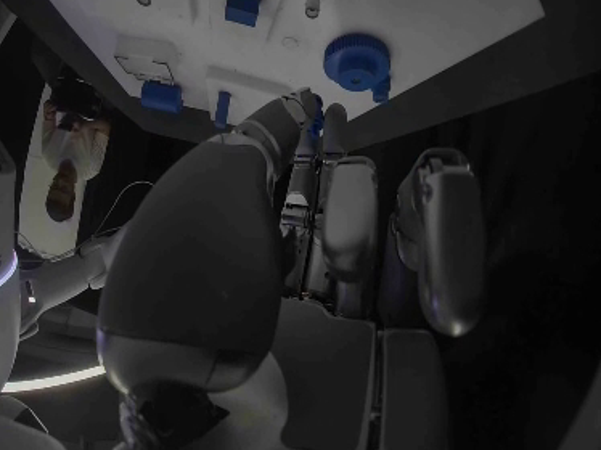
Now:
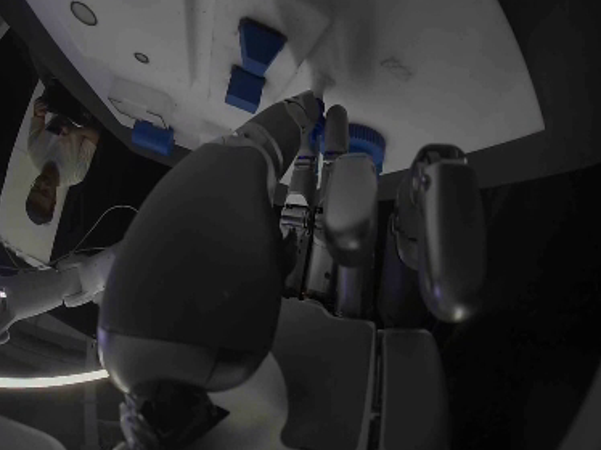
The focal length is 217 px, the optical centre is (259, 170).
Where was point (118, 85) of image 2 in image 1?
[123, 43]
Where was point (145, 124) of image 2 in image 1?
[153, 84]
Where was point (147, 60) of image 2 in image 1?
[148, 1]
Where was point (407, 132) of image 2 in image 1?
[409, 37]
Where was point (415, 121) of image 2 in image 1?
[416, 18]
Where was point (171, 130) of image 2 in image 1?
[178, 88]
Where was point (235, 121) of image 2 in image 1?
[236, 54]
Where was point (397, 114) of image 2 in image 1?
[397, 13]
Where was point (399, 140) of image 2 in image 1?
[402, 46]
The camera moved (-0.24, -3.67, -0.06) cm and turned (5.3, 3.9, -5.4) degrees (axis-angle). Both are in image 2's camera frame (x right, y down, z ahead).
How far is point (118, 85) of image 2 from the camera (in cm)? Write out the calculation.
Match in image 1: (123, 43)
Lens distortion: too large to triangulate
Depth ≈ 20.0 cm
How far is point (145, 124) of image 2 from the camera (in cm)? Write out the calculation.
Match in image 1: (153, 84)
Lens distortion: too large to triangulate
Depth ≈ 28.7 cm
